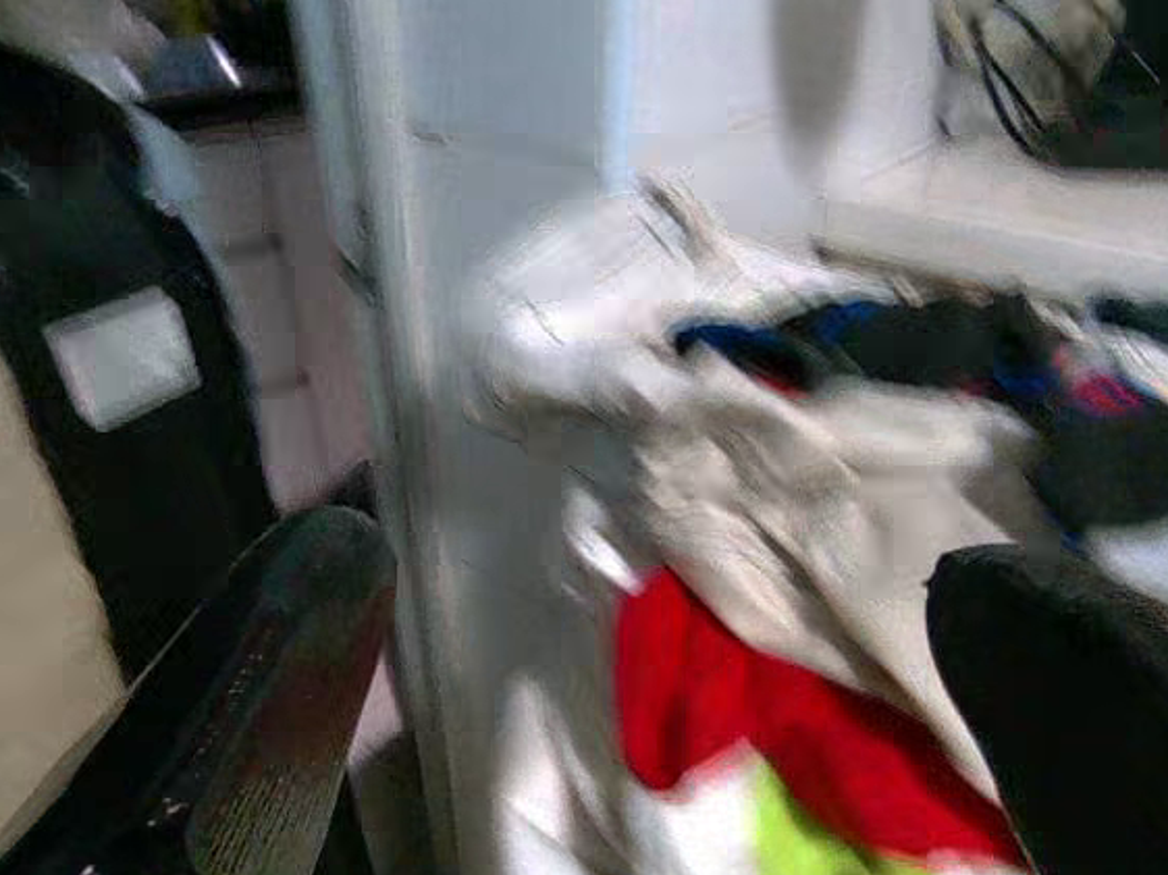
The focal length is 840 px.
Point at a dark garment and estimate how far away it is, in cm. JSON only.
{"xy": [38, 198], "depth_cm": 34.7}
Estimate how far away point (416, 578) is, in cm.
57.5
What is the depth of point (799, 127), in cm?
42.5
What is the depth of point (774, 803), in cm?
24.6
